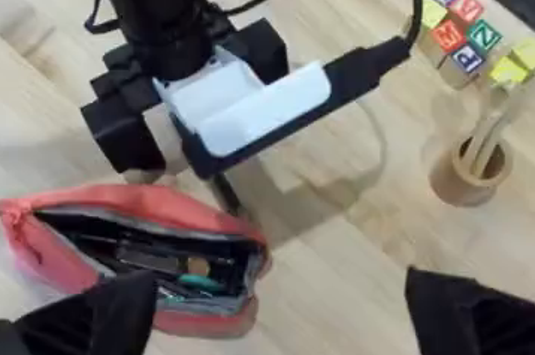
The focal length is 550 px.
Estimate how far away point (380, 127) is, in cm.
56.4
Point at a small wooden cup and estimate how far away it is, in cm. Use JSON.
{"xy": [467, 190], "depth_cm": 51.1}
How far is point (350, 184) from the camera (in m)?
0.546
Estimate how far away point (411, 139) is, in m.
0.563
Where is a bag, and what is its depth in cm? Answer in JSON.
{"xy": [90, 231], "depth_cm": 45.1}
